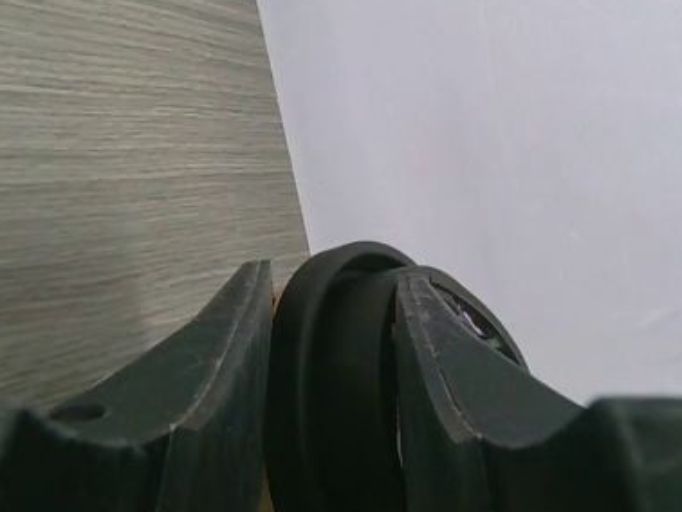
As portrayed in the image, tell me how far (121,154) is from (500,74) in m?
0.171

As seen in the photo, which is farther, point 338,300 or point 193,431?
point 338,300

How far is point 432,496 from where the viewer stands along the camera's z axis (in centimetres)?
7.5

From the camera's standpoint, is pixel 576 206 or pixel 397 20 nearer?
pixel 576 206

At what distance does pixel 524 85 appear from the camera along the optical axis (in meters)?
0.312

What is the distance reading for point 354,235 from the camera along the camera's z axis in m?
0.363

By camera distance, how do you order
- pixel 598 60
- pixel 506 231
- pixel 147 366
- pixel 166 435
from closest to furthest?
pixel 166 435, pixel 147 366, pixel 598 60, pixel 506 231

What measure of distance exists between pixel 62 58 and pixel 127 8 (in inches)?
1.72

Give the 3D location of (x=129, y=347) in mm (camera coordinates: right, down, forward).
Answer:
(-72, 31, 243)

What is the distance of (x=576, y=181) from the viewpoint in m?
0.305

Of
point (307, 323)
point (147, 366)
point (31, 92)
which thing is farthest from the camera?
point (31, 92)

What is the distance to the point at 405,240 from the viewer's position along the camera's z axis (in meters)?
0.351

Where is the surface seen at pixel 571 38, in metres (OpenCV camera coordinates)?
(0.100, -0.094, 0.299)

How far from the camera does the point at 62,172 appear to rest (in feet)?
0.768

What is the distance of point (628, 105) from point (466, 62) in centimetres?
7.6

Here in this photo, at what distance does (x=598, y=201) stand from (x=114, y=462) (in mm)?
286

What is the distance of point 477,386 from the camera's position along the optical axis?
8.7 centimetres

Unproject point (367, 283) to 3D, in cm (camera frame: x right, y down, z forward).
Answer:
(0.6, 0.6, 14.9)

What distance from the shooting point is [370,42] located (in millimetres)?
351

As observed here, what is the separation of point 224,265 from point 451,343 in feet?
0.647

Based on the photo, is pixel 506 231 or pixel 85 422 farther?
pixel 506 231

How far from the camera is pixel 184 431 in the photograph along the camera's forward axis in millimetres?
66

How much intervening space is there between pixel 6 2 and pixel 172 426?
0.687 ft
